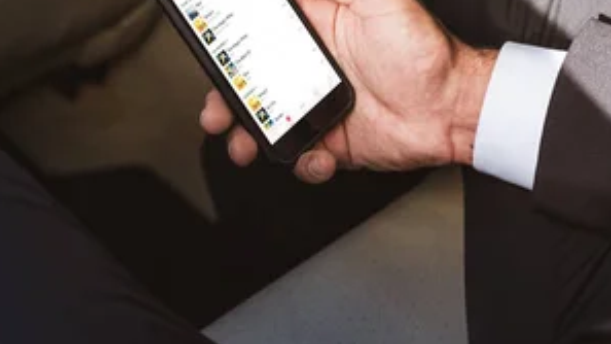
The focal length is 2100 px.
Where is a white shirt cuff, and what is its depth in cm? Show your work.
Pixel: (515, 112)
Endpoints: (500, 178), (531, 48)
Size in pixels = √((531 − 500)² + (178 − 48)²) = 134 px
Real size ≈ 7.7 cm
Distance from the camera = focal length × real size / size in pixels = 2100 × 7.7 / 134 = 120.7 cm
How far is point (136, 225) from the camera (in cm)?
150.4
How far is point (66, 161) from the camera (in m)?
1.536
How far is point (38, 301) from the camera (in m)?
1.080
